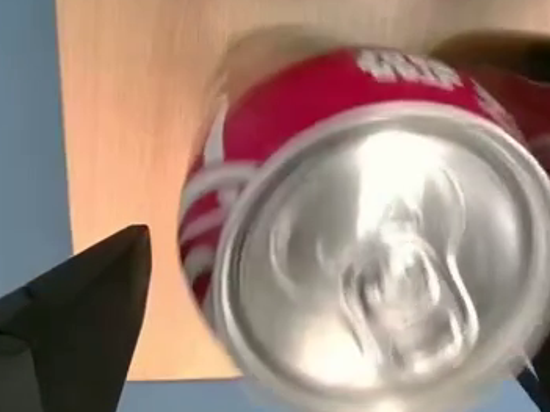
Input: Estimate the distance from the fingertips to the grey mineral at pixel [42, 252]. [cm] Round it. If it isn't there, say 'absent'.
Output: absent
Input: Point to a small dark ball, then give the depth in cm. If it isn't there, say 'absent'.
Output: absent
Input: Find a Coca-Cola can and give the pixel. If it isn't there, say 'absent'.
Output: [379, 256]
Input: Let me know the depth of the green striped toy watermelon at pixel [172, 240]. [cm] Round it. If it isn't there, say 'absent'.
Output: absent
